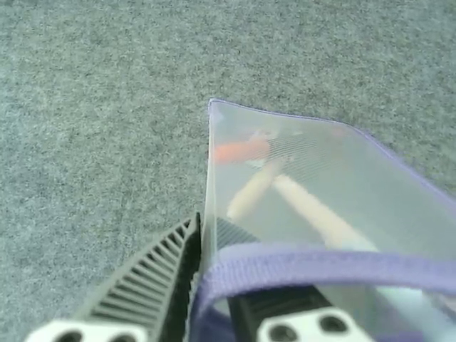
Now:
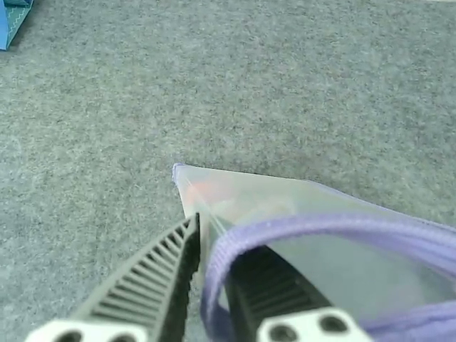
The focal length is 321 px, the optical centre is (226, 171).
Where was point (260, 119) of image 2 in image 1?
[308, 89]
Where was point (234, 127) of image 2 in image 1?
[279, 96]
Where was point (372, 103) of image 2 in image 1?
[439, 81]
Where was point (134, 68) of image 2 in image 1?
[172, 21]
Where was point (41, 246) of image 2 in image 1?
[64, 208]
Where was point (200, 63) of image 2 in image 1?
[246, 20]
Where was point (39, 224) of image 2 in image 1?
[62, 185]
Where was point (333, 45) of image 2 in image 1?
[400, 9]
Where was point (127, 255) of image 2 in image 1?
[153, 228]
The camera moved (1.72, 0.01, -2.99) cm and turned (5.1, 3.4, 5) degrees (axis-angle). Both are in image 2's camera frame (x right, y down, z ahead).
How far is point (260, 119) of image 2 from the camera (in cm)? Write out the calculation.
Match in image 1: (308, 89)
Lens distortion: small
Without the rotation = (308, 89) rotated by (-5.1, -3.4, -5) degrees = (281, 114)
Disparity in x = 281 - 260 = 21 px
Pixels from centre = 281 - 226 = 55 px
Depth = (focal length * move right - pixels from centre * move ahead) / disparity = (321 * 1.72 - 55 * (-2.99)) / 21 = (552.12 - (-164.45)) / 21 = 716.57 / 21 = 34.1 cm
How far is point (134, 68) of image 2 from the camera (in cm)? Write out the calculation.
Match in image 1: (172, 21)
Lens distortion: small
Without the rotation = (172, 21) rotated by (-5.1, -3.4, -5) degrees = (143, 59)
Disparity in x = 143 - 134 = 9 px, too small to triangulate
Depth ~ 35.2 cm
